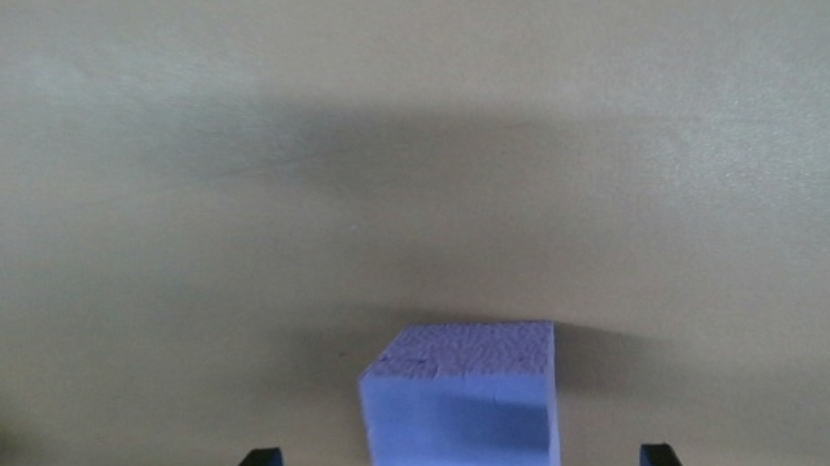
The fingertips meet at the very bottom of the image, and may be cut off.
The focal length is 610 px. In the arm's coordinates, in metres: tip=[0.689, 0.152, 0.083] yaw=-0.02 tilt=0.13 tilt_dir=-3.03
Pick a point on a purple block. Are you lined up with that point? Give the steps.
Purple block: pixel (457, 396)
Where the gripper would land: (479, 413)
Gap right in the picture ≈ -0.007 m
Gap up in the picture ≈ 0.005 m
Picture right, in the arm's axes = (cos(yaw), sin(yaw)) = (cos(-0.02), sin(-0.02)) = (1.000, -0.020)
Picture up, in the arm's axes = (-sin(yaw), cos(yaw)) = (0.020, 1.000)
Move = gap right * picture right + gap up * picture up = -0.007 * (1.000, -0.020) + 0.005 * (0.020, 1.000) = (-0.007, 0.005) m
Goal = tip + move = (0.689, 0.152) + (-0.007, 0.005) = (0.682, 0.157) m
Distance to move = sqrt((-0.007)^2 + 0.005^2) = 0.009 m
Lined up (within 0.02 m)? 0.009 < 0.02, so yes
